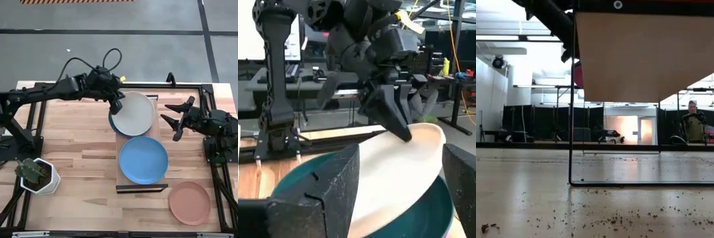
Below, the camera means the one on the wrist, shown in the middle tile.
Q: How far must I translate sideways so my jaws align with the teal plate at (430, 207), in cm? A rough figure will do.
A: 4 centimeters right
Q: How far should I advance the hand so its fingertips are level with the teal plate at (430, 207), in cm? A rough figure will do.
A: ~11 centimeters
